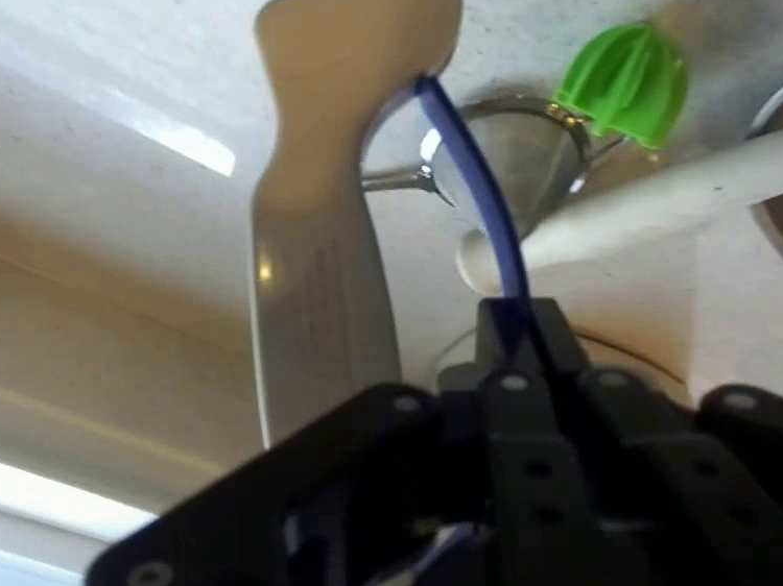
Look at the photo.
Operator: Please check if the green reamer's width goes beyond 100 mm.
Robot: no
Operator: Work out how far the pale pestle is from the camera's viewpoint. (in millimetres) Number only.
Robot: 373
